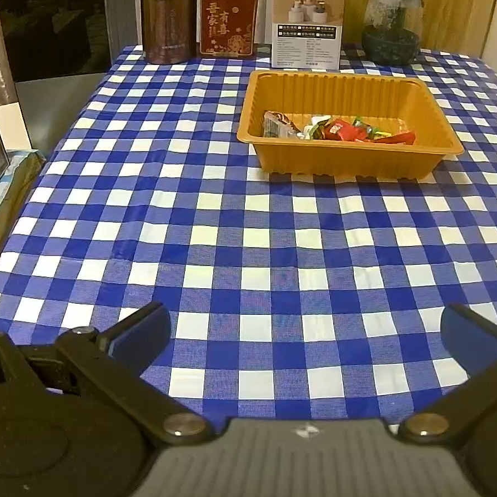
(1) Placing a thin print of this photo face up on a lightbox and looking down, which side would the orange plastic tray @ column 395, row 105 appear on: left or right?
Solution: right
(2) Which side of centre would the orange plastic tray @ column 395, row 105 appear on in a copy of this photo wrongly mirrored left-to-right twice, right or left?
Solution: right
